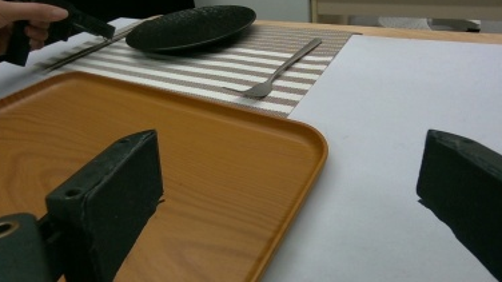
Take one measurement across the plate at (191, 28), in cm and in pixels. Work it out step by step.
True span ≈ 20.3 cm
Opposite edges: (126, 41), (255, 15)
Apparent span = √((255 - 126)² + (41 - 15)²) = 132 px
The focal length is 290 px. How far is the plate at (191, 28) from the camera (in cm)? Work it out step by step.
Depth = focal length × true span / apparent span = 290 × 20.3 / 132 = 44.6 cm
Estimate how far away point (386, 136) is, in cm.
22.6
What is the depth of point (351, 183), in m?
0.193
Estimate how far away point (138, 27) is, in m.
0.488
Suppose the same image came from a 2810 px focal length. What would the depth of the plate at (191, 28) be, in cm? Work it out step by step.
Depth = focal length × true span / apparent span = 2810 × 20.3 / 132 = 432.1 cm
